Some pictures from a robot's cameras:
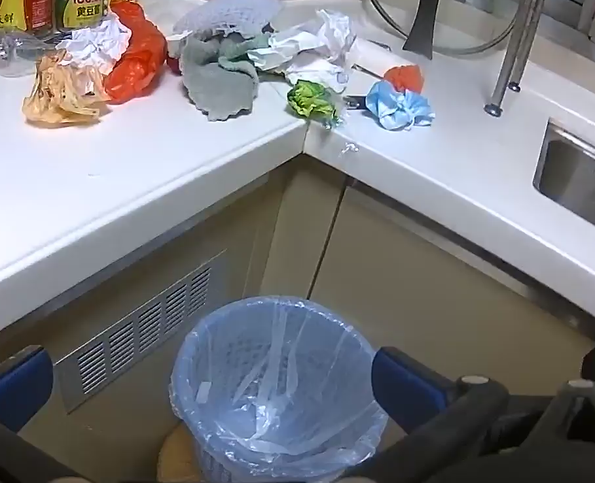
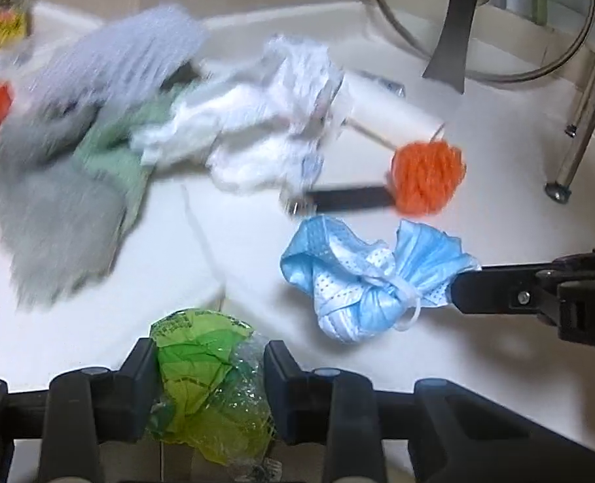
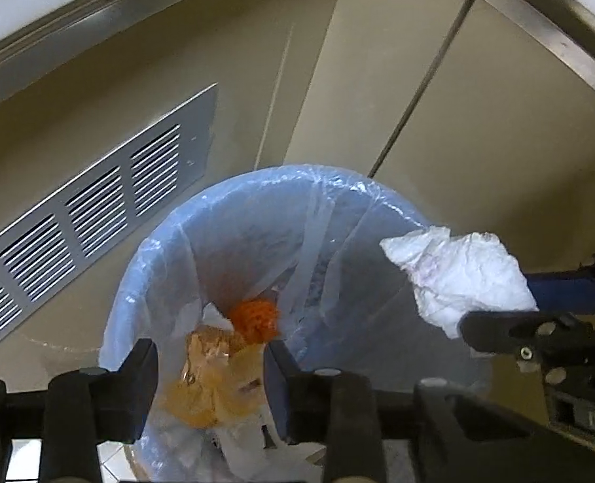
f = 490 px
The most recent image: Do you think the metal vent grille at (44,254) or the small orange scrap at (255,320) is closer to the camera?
The metal vent grille

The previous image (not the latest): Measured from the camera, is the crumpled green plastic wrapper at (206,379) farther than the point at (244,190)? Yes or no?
No

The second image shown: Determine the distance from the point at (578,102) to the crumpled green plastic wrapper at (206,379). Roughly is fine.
68 cm

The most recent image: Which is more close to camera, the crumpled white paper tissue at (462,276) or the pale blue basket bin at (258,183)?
The crumpled white paper tissue

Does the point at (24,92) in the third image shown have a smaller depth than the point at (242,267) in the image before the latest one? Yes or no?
Yes

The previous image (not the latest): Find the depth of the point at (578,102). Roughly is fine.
60 cm

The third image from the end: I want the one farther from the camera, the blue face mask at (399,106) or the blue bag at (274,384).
The blue bag

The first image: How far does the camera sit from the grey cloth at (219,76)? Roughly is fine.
49 cm

